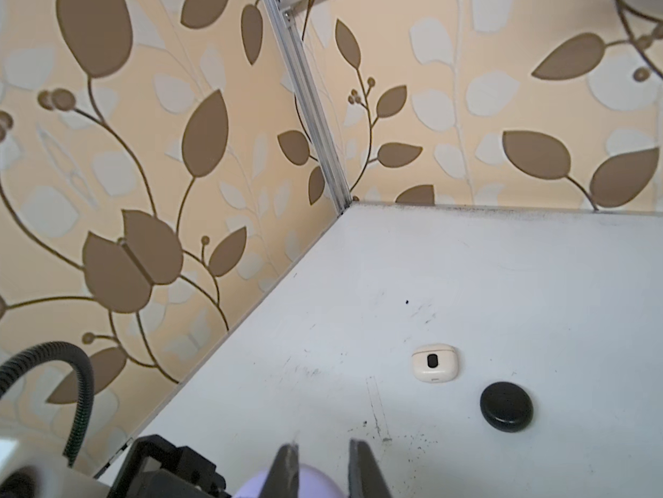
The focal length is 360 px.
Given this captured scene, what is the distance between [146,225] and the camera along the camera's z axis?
1.896 feet

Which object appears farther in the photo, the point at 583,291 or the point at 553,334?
the point at 583,291

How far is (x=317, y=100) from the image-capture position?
0.799 metres

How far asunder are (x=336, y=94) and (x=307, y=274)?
0.362 metres

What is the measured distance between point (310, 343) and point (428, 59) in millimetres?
481

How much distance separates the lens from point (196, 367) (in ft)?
2.194

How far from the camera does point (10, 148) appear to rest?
17.46 inches

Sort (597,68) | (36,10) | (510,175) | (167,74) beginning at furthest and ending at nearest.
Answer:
(510,175) → (167,74) → (597,68) → (36,10)

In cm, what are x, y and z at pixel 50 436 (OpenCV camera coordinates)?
(-40.6, 25.4, 50.5)

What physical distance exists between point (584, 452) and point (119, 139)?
0.671 metres

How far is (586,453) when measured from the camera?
0.330m

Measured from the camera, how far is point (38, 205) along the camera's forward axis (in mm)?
469

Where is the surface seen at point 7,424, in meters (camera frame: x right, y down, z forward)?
(-0.434, 0.220, 0.467)

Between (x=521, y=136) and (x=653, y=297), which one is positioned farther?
(x=521, y=136)

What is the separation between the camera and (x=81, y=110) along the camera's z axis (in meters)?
0.496

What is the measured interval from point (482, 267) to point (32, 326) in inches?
25.47

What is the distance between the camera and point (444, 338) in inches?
18.95

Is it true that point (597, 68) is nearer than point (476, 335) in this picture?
No

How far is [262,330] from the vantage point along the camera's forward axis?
0.618 m

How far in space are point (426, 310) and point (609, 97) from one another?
369 mm

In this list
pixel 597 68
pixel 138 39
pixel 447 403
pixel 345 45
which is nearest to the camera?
pixel 447 403

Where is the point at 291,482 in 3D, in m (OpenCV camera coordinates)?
(-0.008, 0.047, 0.076)

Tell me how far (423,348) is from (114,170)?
1.648 feet
